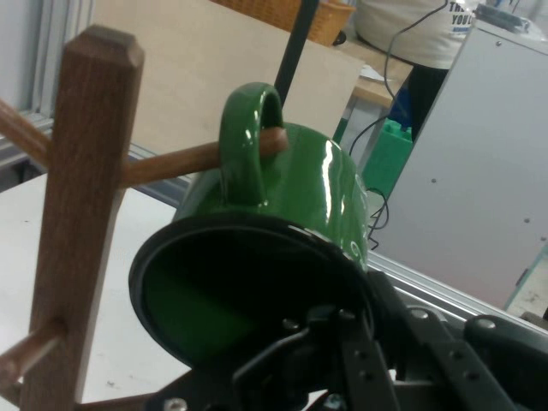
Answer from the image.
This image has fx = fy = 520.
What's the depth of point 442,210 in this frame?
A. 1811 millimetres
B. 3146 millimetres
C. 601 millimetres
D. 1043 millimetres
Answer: D
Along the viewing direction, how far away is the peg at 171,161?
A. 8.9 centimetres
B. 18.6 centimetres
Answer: B
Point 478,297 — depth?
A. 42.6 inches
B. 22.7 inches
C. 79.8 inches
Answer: A
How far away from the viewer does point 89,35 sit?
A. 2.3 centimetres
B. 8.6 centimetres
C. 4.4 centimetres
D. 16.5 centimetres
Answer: D
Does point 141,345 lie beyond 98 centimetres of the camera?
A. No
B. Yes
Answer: A
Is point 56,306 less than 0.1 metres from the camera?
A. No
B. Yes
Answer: A
